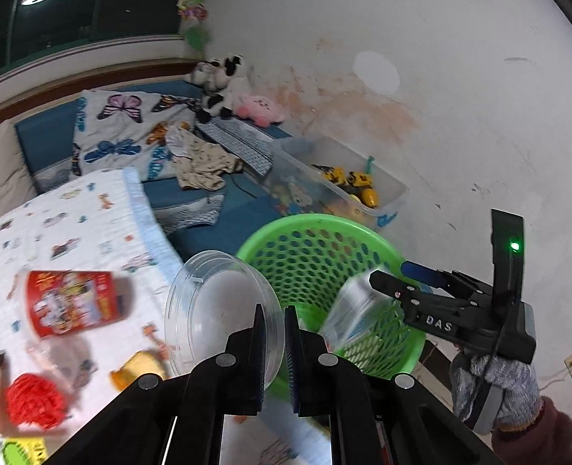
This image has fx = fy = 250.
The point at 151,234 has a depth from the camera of 33.0 centimetres.
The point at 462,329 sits 13.9 centimetres from the camera.
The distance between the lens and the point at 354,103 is 83.9 centimetres.
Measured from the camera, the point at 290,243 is 38.7 centimetres away.
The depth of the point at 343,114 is 88.8 centimetres.
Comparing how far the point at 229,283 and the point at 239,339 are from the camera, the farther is the point at 229,283.
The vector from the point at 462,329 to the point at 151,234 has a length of 38.6 centimetres.
